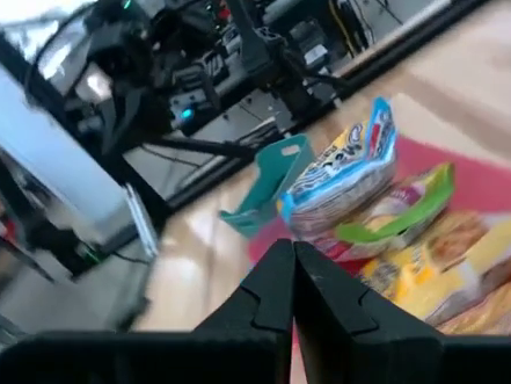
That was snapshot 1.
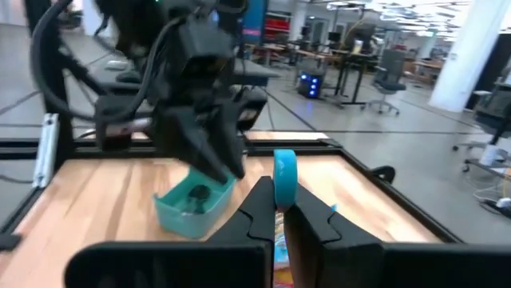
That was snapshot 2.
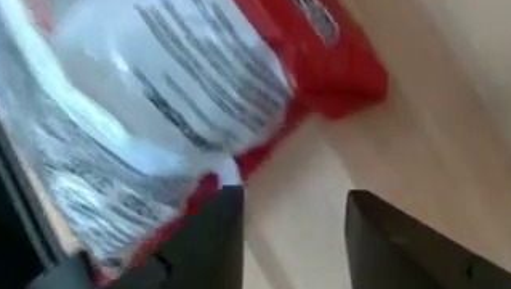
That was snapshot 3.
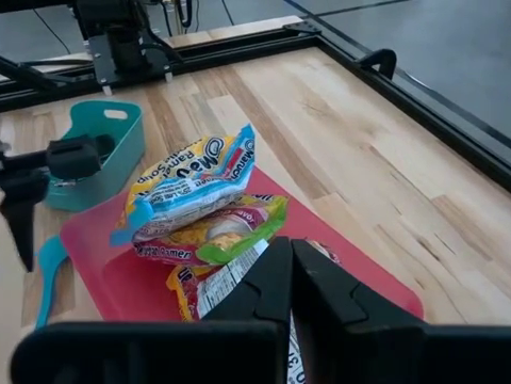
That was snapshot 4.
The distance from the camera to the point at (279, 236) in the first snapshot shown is 386 mm.
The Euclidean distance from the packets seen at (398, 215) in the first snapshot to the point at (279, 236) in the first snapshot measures 144 mm.
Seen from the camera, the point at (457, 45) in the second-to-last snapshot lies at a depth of 114 mm.
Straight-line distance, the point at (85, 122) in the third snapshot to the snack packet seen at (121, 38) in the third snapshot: 22 mm.
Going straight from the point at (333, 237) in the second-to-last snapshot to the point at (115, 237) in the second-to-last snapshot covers 60 mm.
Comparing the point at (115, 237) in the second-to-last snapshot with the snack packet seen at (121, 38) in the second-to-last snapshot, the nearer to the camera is the snack packet seen at (121, 38) in the second-to-last snapshot.
